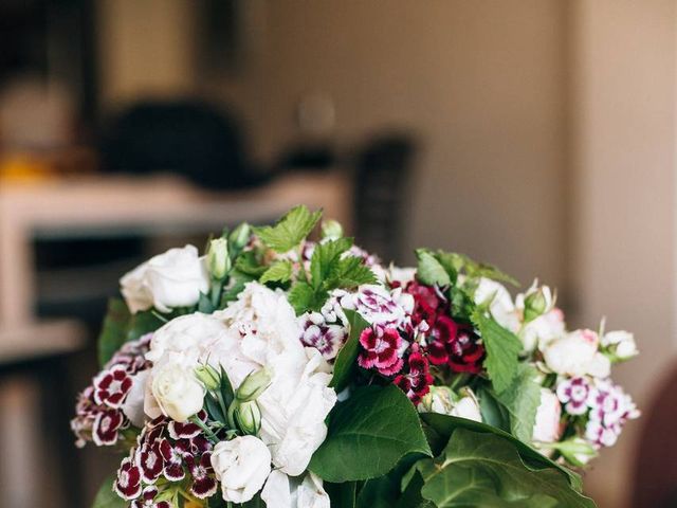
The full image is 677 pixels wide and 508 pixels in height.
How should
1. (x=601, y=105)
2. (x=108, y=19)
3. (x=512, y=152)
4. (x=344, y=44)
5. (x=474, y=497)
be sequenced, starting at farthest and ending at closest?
(x=108, y=19), (x=344, y=44), (x=512, y=152), (x=601, y=105), (x=474, y=497)

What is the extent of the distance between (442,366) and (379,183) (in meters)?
2.14

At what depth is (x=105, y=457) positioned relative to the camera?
3.22 m

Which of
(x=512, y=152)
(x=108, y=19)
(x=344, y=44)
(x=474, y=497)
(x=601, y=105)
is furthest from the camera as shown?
(x=108, y=19)

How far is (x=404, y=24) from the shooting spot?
3.50 meters

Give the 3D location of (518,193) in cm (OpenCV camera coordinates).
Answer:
(60, -20, 305)

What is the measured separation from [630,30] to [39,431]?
2.39m

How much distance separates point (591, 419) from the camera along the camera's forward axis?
1.99ft

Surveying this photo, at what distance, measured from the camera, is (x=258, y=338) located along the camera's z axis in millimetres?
522

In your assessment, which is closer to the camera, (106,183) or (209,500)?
(209,500)

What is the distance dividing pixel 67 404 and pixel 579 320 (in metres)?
1.58

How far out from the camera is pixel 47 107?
5.16 metres

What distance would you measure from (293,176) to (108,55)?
2942mm

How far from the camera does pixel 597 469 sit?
9.18ft

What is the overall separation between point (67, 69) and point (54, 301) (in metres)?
3.36

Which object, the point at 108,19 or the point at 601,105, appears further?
the point at 108,19

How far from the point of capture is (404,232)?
2.96 meters

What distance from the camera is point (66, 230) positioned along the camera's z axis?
8.34 ft

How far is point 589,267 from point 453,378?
87.2 inches

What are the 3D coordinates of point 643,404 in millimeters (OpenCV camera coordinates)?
(801, 395, 2400)

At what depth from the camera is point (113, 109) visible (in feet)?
17.5

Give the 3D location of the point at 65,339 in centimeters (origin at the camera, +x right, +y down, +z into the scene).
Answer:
(-75, 23, 250)

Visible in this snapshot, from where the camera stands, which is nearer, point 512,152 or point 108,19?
point 512,152
